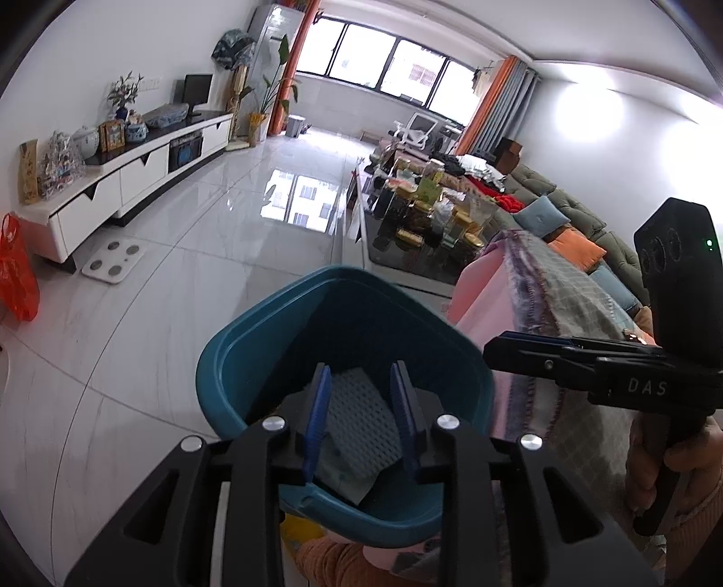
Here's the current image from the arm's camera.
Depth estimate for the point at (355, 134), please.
400.8 centimeters.
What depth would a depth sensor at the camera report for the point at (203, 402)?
12.9 centimeters.
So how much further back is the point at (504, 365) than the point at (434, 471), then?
8.1 centimeters.
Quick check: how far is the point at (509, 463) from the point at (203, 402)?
14.8 centimeters.
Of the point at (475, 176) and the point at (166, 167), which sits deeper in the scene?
The point at (475, 176).
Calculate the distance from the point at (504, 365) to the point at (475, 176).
288.9 centimeters.
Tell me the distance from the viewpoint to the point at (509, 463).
5.8 centimeters.
